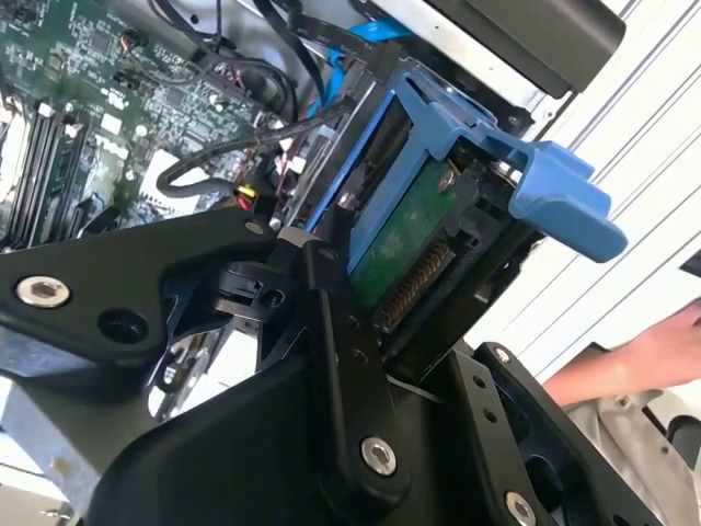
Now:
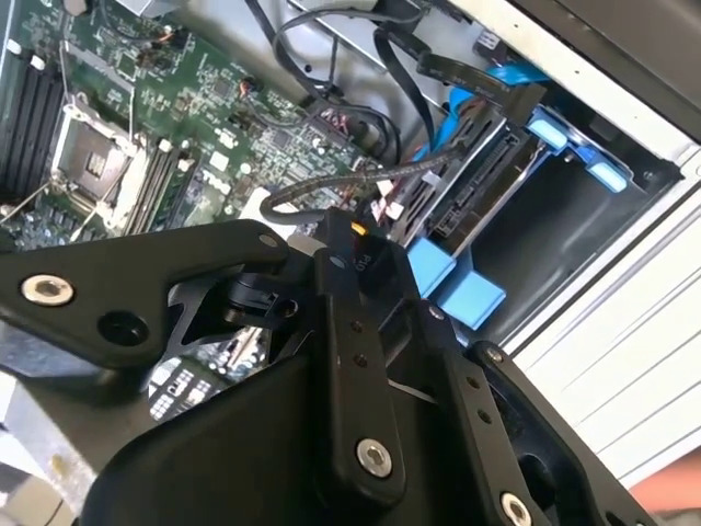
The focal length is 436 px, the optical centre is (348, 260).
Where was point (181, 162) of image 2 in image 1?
[67, 127]
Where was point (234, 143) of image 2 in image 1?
[125, 103]
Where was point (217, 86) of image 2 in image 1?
[95, 40]
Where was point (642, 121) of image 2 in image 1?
[496, 72]
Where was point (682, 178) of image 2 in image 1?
[533, 122]
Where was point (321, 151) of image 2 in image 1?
[219, 108]
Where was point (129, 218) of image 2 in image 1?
[18, 192]
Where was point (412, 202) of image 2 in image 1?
[313, 155]
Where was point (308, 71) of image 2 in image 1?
[194, 22]
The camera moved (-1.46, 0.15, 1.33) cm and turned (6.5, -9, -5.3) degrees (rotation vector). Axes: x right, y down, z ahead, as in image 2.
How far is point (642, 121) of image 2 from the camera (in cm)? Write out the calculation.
In image 1: (496, 72)
Lens distortion: small
Without the rotation = (496, 72) rotated by (-6.5, 9, 5.3) degrees = (585, 135)
Parallax in x = 585 - 642 = -57 px
Pixels from centre = 585 - 348 = 237 px
Depth = (focal length · move right - pixels from centre · move ahead) / parallax = (436 · (-1.46) - 237 · 1.33) / (-57) = (-636.56 - 315.21) / (-57) = -951.77 / (-57) = 16.7 cm
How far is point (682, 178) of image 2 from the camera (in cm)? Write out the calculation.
In image 1: (533, 122)
Lens distortion: small
Without the rotation = (533, 122) rotated by (-6.5, 9, 5.3) degrees = (624, 187)
Parallax in x = 624 - 682 = -58 px
Pixels from centre = 624 - 348 = 276 px
Depth = (focal length · move right - pixels from centre · move ahead) / parallax = (436 · (-1.46) - 276 · 1.33) / (-58) = (-636.56 - 367.08) / (-58) = -1003.64 / (-58) = 17.3 cm
